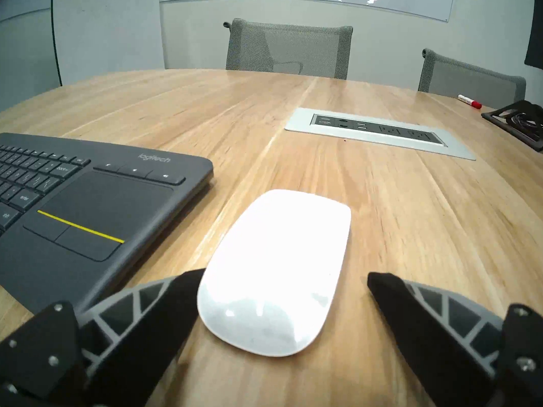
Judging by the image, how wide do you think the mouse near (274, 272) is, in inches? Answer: 2.2in.
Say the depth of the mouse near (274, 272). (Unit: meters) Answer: 0.104m.
